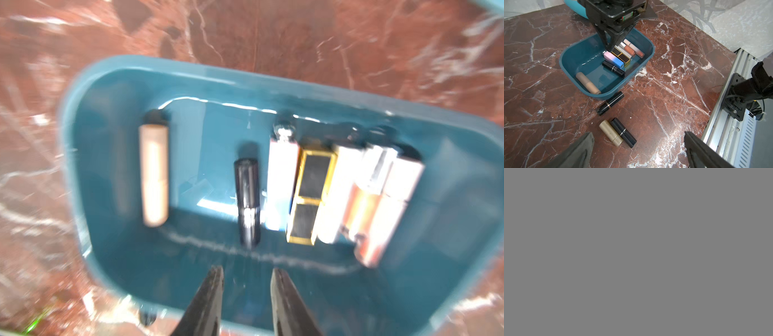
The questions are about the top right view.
Q1. Need the left-right offset of the gold lipstick at (x=611, y=134) wrt the fingertips. In millimetres, please. Roughly is fine. Digits only. Positive means right.
A1. -62

Q2. If the gripper moves 50 mm in the direction it points, is it still short of the black lipstick at (x=623, y=132), or not?
A2. yes

Q3. To line the hand up with the storage box at (x=585, y=63), how far left or right, and how far up or down in millimetres? Roughly is fine. Digits only. Use signs: + is right and down.
A3. -167, -4

Q4. Would the gripper have to move left or right to meet the black lipstick at (x=623, y=132)?
A4. left

Q5. Forward gap along the approach axis between gripper tips and the storage box at (x=585, y=63) in millimetres? Roughly is fine. Digits only.
A5. 232

